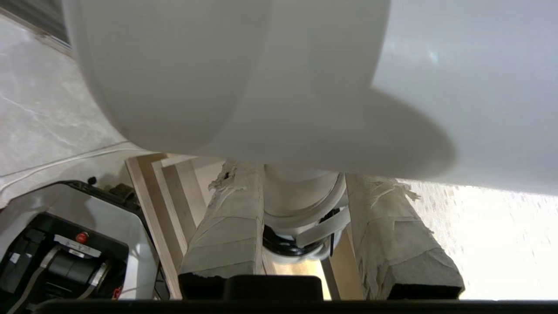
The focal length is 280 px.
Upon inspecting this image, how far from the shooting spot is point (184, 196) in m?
0.798

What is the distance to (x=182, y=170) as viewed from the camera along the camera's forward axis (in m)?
0.816

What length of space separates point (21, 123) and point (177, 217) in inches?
30.08

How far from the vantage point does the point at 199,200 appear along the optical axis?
827 millimetres

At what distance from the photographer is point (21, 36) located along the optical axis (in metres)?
0.986

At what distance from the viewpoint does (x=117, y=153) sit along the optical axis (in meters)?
1.041

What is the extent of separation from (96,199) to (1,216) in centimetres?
25.9

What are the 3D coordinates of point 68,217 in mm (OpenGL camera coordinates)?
(-609, -177, -794)

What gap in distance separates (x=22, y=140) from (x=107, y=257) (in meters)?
0.568

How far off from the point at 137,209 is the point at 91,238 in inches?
5.65

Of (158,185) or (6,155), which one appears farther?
(6,155)

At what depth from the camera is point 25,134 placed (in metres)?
0.995

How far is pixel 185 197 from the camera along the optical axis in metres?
0.815

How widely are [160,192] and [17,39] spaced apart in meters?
0.864

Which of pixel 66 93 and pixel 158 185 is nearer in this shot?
pixel 158 185

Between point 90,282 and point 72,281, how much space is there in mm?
51

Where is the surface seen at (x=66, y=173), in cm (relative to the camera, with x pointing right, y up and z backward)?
(-78.5, -6.7, -101.8)

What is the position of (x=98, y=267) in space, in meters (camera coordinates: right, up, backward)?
(-0.563, -0.344, -0.853)

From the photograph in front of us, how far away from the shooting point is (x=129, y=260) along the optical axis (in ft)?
2.687

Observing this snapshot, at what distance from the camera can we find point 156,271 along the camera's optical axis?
2.769 ft
